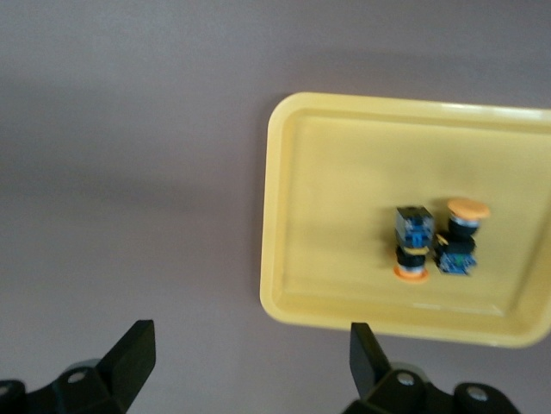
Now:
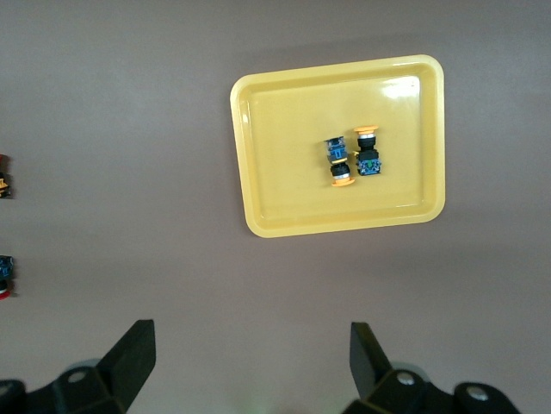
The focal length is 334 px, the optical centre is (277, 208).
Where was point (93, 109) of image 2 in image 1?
[57, 91]
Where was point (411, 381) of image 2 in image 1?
on the gripper
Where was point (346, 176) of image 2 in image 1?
[418, 270]
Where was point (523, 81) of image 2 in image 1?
out of view
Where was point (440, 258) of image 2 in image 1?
[509, 382]
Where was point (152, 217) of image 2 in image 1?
[131, 257]
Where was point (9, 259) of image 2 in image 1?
out of view
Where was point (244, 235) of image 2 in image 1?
[252, 302]
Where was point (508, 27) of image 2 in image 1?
out of view
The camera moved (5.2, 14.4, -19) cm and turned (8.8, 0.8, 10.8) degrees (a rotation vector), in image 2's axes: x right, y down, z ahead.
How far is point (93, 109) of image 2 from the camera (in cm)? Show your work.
In image 1: (57, 91)
Lens distortion: small
Without the rotation = (57, 91) rotated by (-8.8, -0.8, -10.8) degrees = (44, 187)
Shift in y = 187 - 109 = 78 px
Pixels from centre = 187 - 208 = -21 px
Depth = (focal length * move down - pixels from centre * move ahead) / shift = (334 * 14.4 - (-21) * (-19)) / 78 = (4809.6 - 399) / 78 = 4410.6 / 78 = 56.5 cm
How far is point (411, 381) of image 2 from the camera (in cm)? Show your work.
In image 1: it moves with the camera, so can't triangulate
Depth: about 10.2 cm
